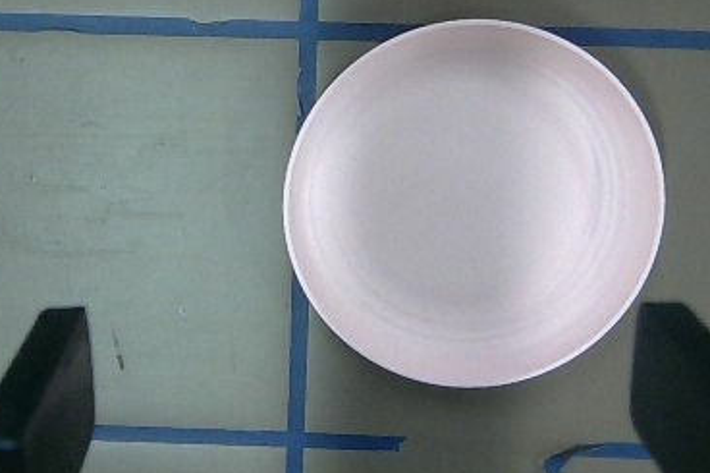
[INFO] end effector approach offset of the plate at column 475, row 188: 13 inches.
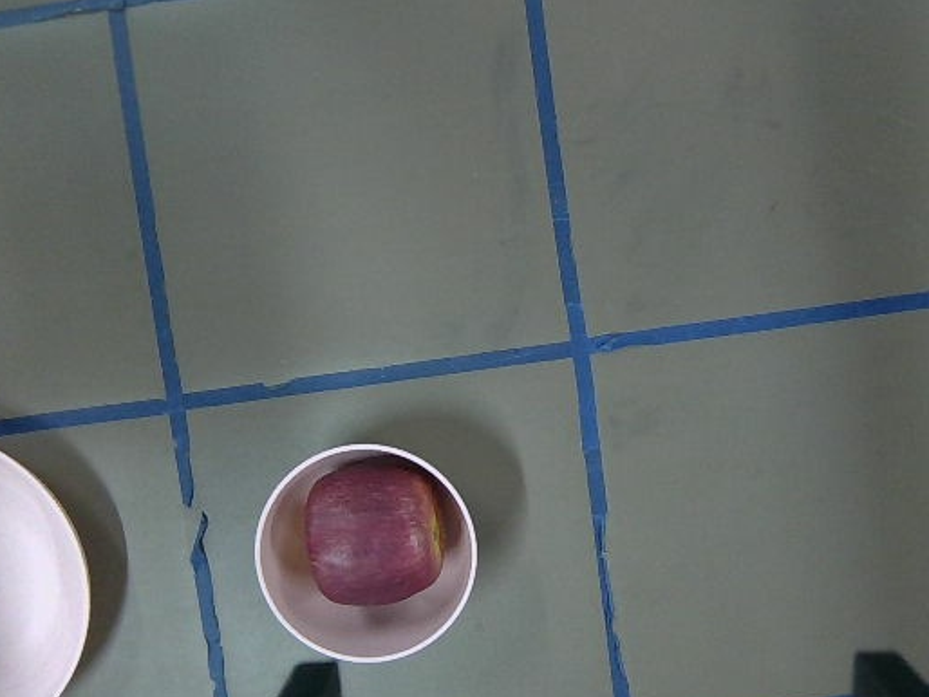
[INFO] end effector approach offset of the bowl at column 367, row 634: 12 inches.
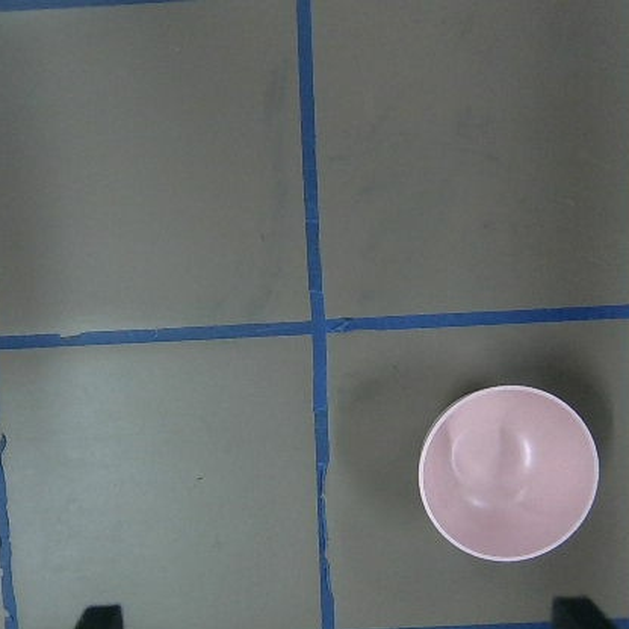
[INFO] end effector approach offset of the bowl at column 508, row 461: 14 inches.
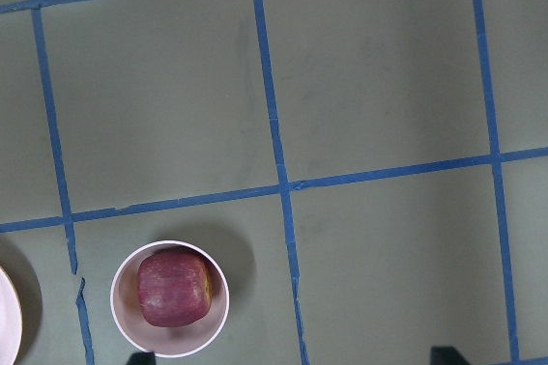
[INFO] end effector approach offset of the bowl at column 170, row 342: 12 inches.
